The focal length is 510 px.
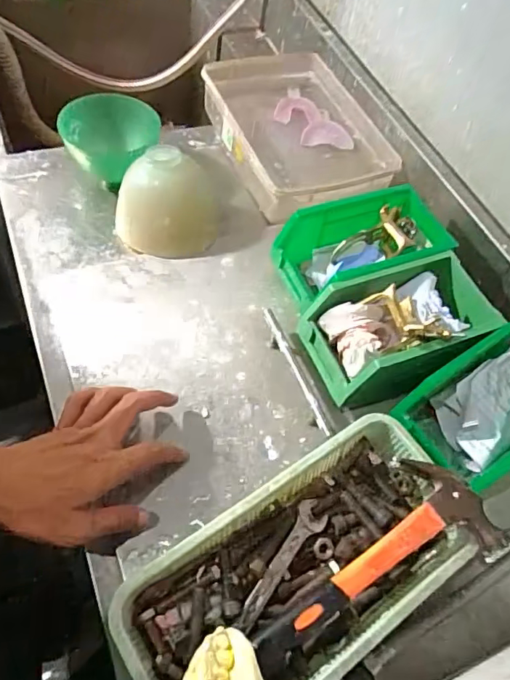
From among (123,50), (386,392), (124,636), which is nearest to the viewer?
(124,636)

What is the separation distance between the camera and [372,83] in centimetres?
68.5

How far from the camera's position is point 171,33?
1.088 m

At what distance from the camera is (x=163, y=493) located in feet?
1.491

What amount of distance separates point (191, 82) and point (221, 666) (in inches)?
36.59

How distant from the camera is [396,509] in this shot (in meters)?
0.445

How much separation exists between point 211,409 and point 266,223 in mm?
265

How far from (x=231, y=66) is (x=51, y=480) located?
2.095 feet

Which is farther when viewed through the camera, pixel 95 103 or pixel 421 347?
pixel 95 103

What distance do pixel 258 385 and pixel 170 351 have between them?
9.8 cm

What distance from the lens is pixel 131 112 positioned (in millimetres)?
605

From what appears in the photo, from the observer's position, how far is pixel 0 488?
36.0 centimetres

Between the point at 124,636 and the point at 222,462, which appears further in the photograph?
the point at 222,462

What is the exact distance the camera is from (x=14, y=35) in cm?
86.6

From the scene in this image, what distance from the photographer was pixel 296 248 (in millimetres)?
569

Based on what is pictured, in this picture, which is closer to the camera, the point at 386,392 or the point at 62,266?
the point at 386,392

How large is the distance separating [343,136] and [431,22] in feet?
0.552

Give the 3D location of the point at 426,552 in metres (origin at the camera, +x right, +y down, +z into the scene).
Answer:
(0.144, 0.178, 0.427)

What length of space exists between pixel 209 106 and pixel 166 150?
8.76 inches

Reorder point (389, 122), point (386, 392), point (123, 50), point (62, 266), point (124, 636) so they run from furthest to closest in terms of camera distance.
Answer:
point (123, 50), point (389, 122), point (62, 266), point (386, 392), point (124, 636)

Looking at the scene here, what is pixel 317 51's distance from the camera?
29.90 inches

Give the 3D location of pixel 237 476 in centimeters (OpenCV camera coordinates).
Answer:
(-1.6, 12.6, 46.9)

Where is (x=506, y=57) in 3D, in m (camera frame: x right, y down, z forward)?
(0.267, -0.301, 0.541)
